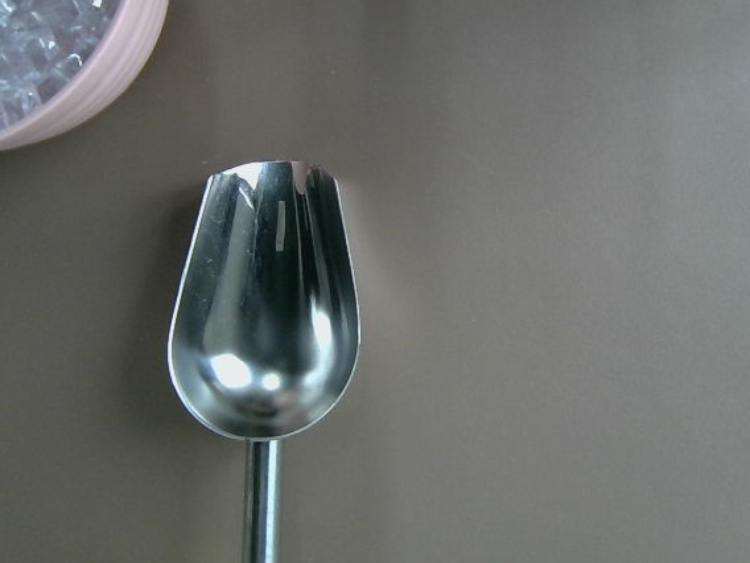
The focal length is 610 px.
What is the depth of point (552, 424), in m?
0.344
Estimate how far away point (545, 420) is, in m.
0.344
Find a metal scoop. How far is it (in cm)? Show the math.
Pixel: (262, 357)
Opposite edges: (169, 362), (354, 362)
Apparent size = 354 − 169 = 185 px
Physical size ≈ 9.5 cm
Distance = focal length × physical size ÷ apparent size = 610 × 9.5 ÷ 185 = 31.3 cm
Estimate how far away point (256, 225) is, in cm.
33.1
